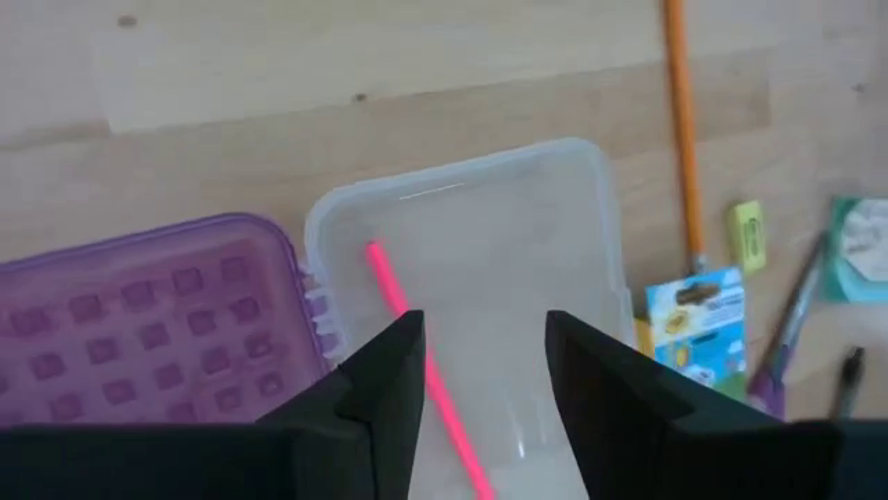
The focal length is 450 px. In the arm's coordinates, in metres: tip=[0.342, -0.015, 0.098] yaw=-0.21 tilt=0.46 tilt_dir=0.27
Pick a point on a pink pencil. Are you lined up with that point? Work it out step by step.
Pink pencil: at (390, 286)
Spot straight below the gripper: (381, 269)
Error right in the picture ≈ 0.005 m
Error up in the picture ≈ -0.007 m
Picture right, in the arm's axes = (cos(yaw), sin(yaw)) = (cos(-0.21), sin(-0.21)) = (0.978, -0.208)
Picture up, in the arm's axes = (-sin(yaw), cos(yaw)) = (0.208, 0.978)
Move = error right × picture right + error up × picture up = 0.005 × (0.978, -0.208) + (-0.007) × (0.208, 0.978) = (0.003, -0.008) m
New position = tip + move = (0.342, -0.015) + (0.003, -0.008) = (0.345, -0.023) m
Distance to move = √(0.003² + (-0.008)²) = 0.009 m
Lined up (within 0.02 m)? 0.009 < 0.02, so yes
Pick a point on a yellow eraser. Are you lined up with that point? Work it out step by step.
Yellow eraser: at (744, 215)
Spot straight below the gripper: (381, 269)
Error right in the picture ≈ 0.228 m
Error up in the picture ≈ 0.020 m
Picture right, in the arm's axes = (cos(yaw), sin(yaw)) = (cos(-0.21), sin(-0.21)) = (0.978, -0.208)
Picture up, in the arm's axes = (-sin(yaw), cos(yaw)) = (0.208, 0.978)
Move = error right × picture right + error up × picture up = 0.228 × (0.978, -0.208) + 0.020 × (0.208, 0.978) = (0.227, -0.028) m
New position = tip + move = (0.342, -0.015) + (0.227, -0.028) = (0.569, -0.043) m
Distance to move = √(0.227² + (-0.028)²) = 0.229 m
Lined up (within 0.02 m)? 0.229 ≥ 0.02, so no
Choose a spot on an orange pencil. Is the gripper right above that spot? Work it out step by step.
Orange pencil: at (676, 21)
Spot straight below the gripper: (381, 269)
Error right in the picture ≈ 0.166 m
Error up in the picture ≈ 0.126 m
Picture right, in the arm's axes = (cos(yaw), sin(yaw)) = (cos(-0.21), sin(-0.21)) = (0.978, -0.208)
Picture up, in the arm's axes = (-sin(yaw), cos(yaw)) = (0.208, 0.978)
Move = error right × picture right + error up × picture up = 0.166 × (0.978, -0.208) + 0.126 × (0.208, 0.978) = (0.189, 0.089) m
New position = tip + move = (0.342, -0.015) + (0.189, 0.089) = (0.531, 0.074) m
Distance to move = √(0.189² + 0.089²) = 0.209 m
Lined up (within 0.02 m)? 0.209 ≥ 0.02, so no
